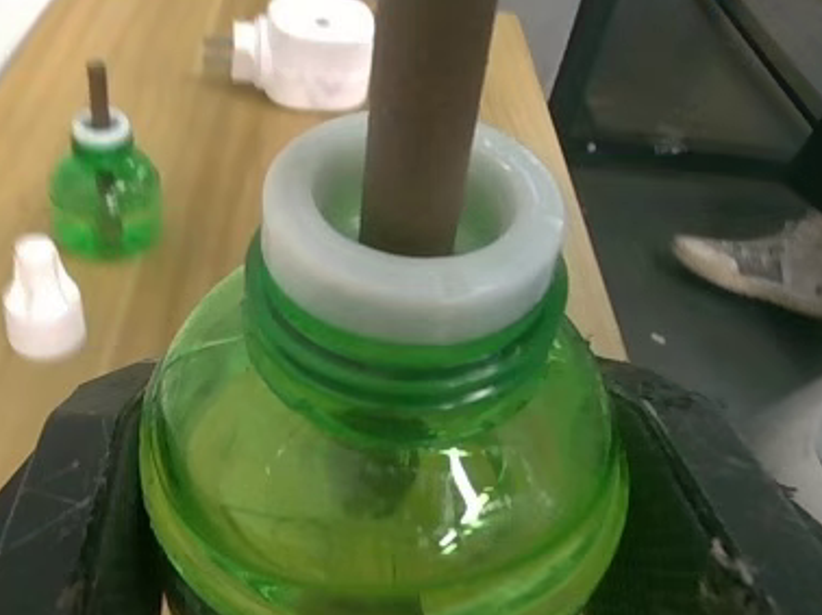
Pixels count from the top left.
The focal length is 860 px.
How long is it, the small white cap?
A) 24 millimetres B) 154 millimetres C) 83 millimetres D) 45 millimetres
D
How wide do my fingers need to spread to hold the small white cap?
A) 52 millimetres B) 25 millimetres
B
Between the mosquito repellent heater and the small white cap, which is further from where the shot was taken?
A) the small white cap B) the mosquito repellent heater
B
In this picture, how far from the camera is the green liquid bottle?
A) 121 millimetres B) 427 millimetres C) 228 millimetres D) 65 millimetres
D
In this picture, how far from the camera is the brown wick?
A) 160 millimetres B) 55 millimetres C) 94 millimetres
B
